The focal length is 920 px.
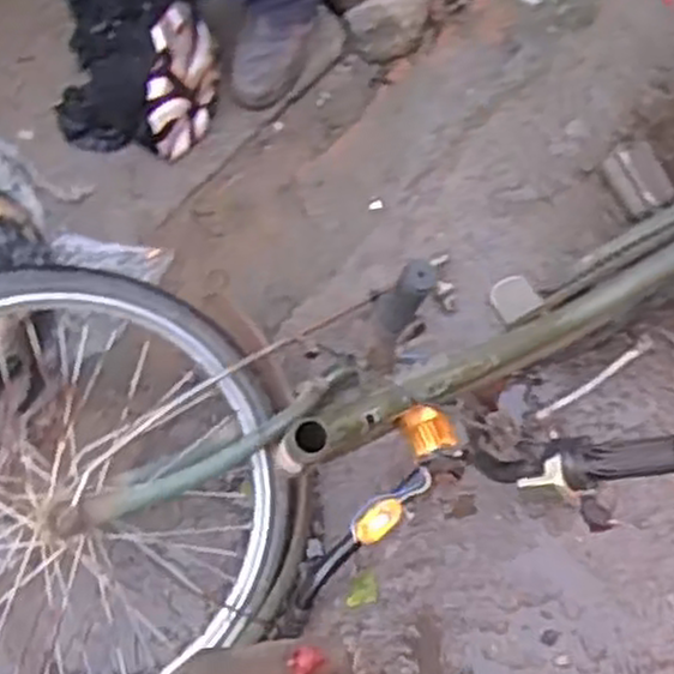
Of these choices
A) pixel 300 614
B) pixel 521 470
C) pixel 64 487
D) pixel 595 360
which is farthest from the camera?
pixel 595 360

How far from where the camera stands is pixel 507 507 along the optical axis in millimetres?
1241

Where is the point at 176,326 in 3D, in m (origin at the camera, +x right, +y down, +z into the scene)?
(-0.194, -0.012, 1.106)

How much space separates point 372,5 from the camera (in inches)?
53.49

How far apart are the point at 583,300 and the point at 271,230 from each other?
461 millimetres

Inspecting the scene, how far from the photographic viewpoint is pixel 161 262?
1.311m

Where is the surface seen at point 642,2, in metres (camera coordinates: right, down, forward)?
(0.447, -0.490, 1.390)

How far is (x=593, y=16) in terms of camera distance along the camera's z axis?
138.5 centimetres

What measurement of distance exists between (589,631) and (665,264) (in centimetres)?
48.8

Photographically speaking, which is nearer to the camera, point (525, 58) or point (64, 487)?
point (64, 487)

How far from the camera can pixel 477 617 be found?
1.217 metres

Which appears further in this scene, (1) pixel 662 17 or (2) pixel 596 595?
(1) pixel 662 17

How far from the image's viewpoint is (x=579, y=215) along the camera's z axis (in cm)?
133.0

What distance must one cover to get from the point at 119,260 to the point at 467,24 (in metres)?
0.618

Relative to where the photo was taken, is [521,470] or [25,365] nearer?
[521,470]

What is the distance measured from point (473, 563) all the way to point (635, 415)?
0.302 meters

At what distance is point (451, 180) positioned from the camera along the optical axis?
1.336 metres

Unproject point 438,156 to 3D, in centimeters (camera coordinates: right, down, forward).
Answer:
(14.6, -26.0, 134.6)

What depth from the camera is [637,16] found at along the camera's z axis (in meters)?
1.384

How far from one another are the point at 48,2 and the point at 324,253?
0.551 metres

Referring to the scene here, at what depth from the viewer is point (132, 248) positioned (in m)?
1.310

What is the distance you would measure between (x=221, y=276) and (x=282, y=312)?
0.103 meters

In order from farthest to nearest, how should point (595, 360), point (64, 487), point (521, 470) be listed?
point (595, 360) → point (64, 487) → point (521, 470)
